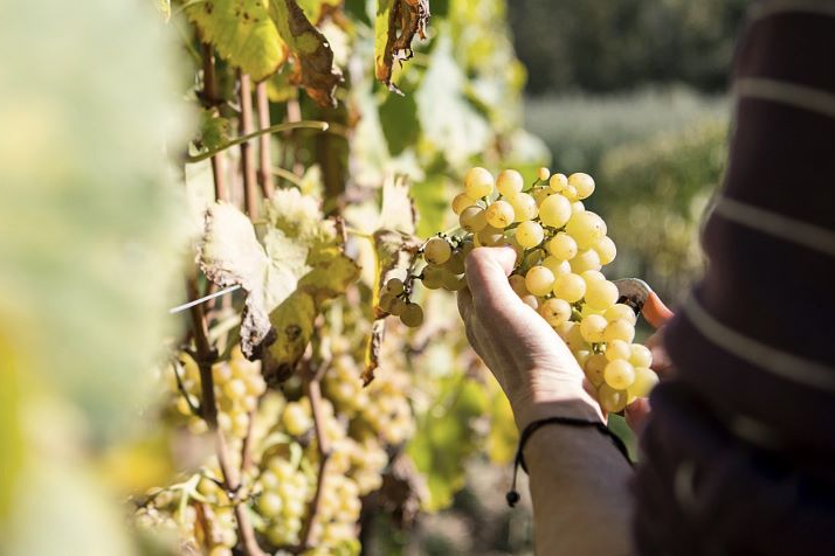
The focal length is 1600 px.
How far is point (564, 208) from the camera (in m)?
0.979
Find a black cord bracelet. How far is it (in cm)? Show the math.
Location: (556, 422)
Edge pixels: (512, 463), (606, 425)
Apparent size = sqrt((606 - 512)^2 + (463 - 425)^2) = 101 px
Physical size ≈ 5.7 cm
Depth = focal length * physical size / apparent size = 1600 * 5.7 / 101 = 90.3 cm
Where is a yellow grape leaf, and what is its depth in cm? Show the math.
Location: (388, 257)
Edge pixels: (366, 383), (402, 182)
Apparent size = sqrt((402 - 366)^2 + (383 - 182)^2) = 204 px
Physical size ≈ 14.3 cm
Depth = focal length * physical size / apparent size = 1600 * 14.3 / 204 = 112.2 cm
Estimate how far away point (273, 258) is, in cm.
107.3
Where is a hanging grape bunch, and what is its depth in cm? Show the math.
Location: (542, 272)
Edge pixels: (454, 202), (655, 376)
Apparent size = sqrt((655 - 454)^2 + (376 - 202)^2) = 266 px
Physical size ≈ 16.3 cm
Depth = focal length * physical size / apparent size = 1600 * 16.3 / 266 = 98.0 cm
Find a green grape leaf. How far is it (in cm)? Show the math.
Location: (277, 275)
Edge pixels: (268, 202), (289, 374)
Apparent size = sqrt((289 - 268)^2 + (374 - 202)^2) = 173 px
Physical size ≈ 11.5 cm
Depth = focal length * physical size / apparent size = 1600 * 11.5 / 173 = 106.4 cm
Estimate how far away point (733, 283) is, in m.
0.724
